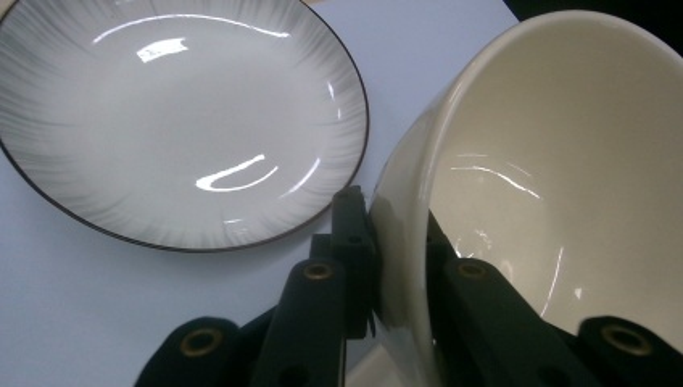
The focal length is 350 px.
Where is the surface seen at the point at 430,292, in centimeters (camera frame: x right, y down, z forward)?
(1.8, 2.0, 7.1)

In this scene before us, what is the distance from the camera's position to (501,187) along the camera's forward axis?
0.138 metres

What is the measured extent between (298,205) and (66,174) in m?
0.104

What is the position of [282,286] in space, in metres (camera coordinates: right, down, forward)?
(-0.031, 0.049, 0.185)

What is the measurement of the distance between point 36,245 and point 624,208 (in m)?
0.234

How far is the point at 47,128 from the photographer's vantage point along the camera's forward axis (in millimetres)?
158

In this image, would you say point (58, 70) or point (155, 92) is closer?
point (58, 70)

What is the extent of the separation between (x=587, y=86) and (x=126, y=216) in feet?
0.599

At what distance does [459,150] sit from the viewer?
0.447ft

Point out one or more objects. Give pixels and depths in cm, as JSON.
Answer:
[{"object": "bowl", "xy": [562, 176], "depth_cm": 12.9}]

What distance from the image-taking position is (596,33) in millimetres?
87

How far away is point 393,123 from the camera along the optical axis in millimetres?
250

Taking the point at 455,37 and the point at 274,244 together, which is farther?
the point at 455,37

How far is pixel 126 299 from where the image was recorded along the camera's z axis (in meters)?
0.159

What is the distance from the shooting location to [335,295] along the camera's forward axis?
5.9 cm

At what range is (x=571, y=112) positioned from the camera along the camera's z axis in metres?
0.113

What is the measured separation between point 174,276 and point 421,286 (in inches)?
5.58

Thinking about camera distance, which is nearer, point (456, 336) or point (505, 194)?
point (456, 336)
